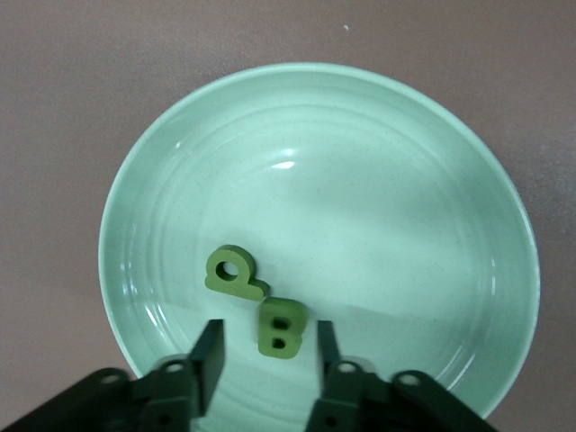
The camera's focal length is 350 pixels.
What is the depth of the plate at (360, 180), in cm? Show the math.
Real size ≈ 19.3 cm
Edges: (99, 262), (532, 230)
Size in pixels = √((532 - 99)² + (262 - 230)²) = 434 px
Distance from the camera = focal length × real size / size in pixels = 350 × 19.3 / 434 = 15.6 cm
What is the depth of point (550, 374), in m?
0.172
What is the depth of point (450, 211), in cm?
15.1
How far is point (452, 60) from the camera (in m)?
0.149
